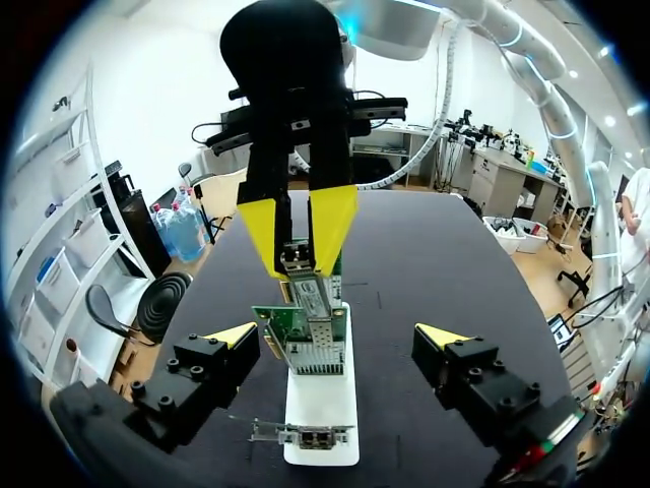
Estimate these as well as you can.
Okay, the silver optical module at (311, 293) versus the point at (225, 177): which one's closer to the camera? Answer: The silver optical module at (311, 293) is nearer the lens.
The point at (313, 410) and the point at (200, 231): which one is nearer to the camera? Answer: The point at (313, 410) sits closer.
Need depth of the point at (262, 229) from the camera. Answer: Depth: 0.101 m.
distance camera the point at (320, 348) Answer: That's 0.163 m.
